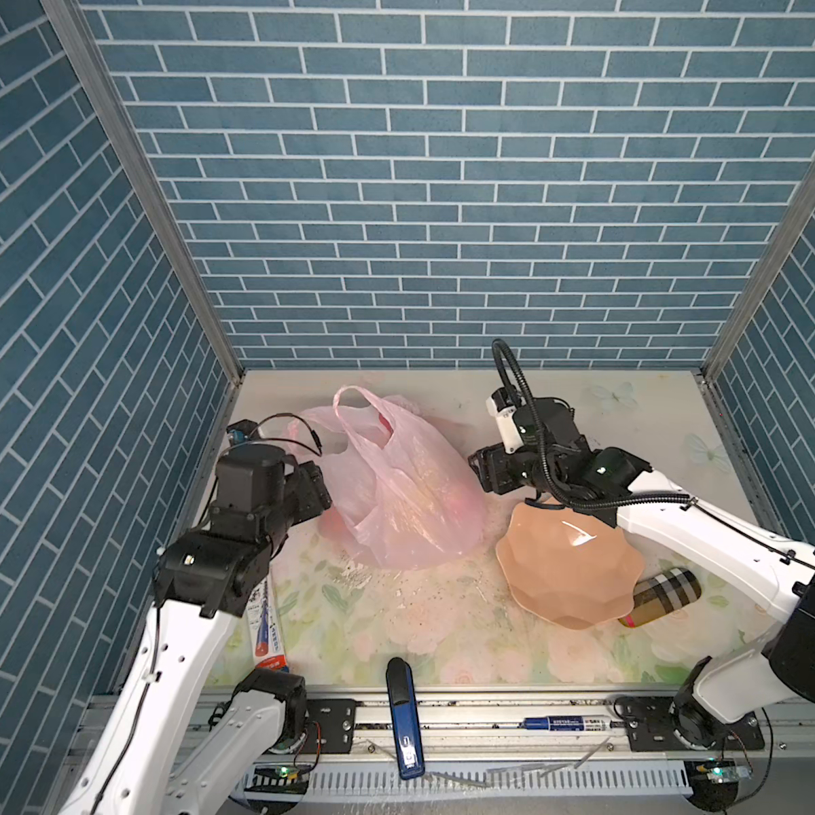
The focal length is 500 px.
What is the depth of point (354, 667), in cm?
81.0
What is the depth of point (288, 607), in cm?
86.8
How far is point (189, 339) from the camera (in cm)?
106.9
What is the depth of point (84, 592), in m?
0.76
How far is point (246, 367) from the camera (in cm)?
125.7
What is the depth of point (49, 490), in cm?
69.3
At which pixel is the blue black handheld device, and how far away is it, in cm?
(400, 684), 77.4 cm
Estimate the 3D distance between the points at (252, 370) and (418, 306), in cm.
46.4
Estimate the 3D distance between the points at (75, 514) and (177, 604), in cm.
43.7
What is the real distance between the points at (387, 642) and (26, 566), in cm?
51.5
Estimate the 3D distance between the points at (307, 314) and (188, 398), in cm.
31.1
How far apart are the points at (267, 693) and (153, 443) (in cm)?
53.5
